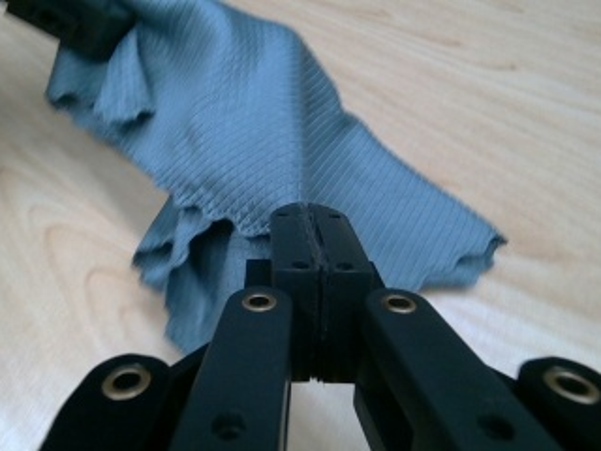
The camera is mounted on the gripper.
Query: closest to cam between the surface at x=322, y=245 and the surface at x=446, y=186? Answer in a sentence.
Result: Out of the surface at x=322, y=245 and the surface at x=446, y=186, closest to the camera is the surface at x=322, y=245.
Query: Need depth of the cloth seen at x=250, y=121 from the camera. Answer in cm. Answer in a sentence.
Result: The z-distance from the camera to the cloth seen at x=250, y=121 is 14 cm.
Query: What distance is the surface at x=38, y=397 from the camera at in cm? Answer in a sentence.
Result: The surface at x=38, y=397 appears at a camera distance of 12 cm.
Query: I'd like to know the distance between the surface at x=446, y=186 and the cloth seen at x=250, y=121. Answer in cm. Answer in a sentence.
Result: The cloth seen at x=250, y=121 lies at a distance from the surface at x=446, y=186 of about 9 cm.
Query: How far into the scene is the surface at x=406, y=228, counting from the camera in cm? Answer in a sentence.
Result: The picture puts the surface at x=406, y=228 at a depth of 15 cm.
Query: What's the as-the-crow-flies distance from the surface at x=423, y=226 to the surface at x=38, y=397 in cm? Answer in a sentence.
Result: Going straight from the surface at x=423, y=226 to the surface at x=38, y=397 covers 14 cm.
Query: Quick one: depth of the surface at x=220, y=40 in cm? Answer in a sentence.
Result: Looking through the camera, the surface at x=220, y=40 is about 14 cm away.
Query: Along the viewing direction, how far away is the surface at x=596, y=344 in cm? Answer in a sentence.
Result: By my estimate, the surface at x=596, y=344 is 14 cm from the camera.
